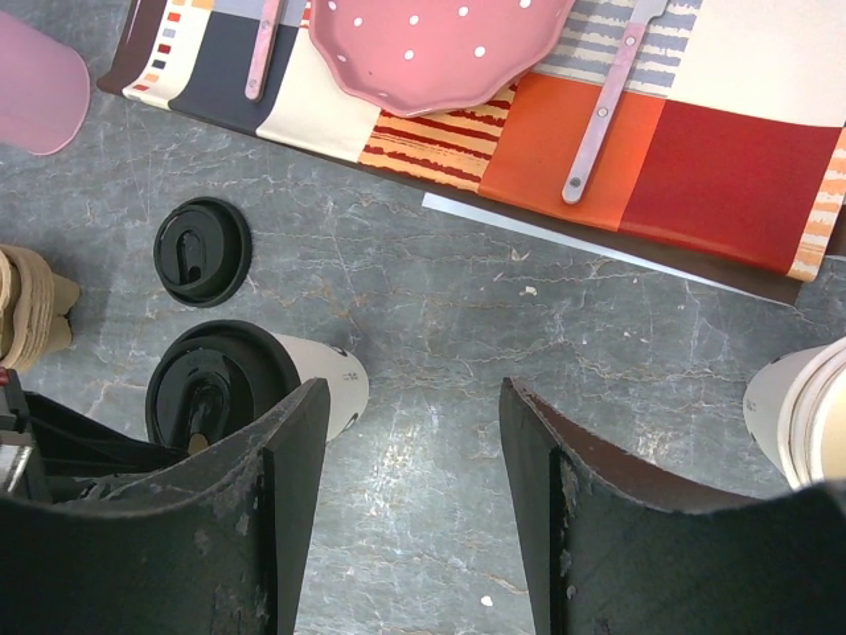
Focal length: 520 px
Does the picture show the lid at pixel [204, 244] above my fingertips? Yes.
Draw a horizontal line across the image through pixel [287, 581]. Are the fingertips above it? Yes.
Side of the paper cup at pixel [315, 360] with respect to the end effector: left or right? Left!
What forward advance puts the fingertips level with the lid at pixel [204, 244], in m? 0.224 m forward.
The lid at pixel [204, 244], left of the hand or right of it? It's left for the lid at pixel [204, 244].
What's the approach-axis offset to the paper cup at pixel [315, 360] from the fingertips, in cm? 9.0 cm from the fingertips.
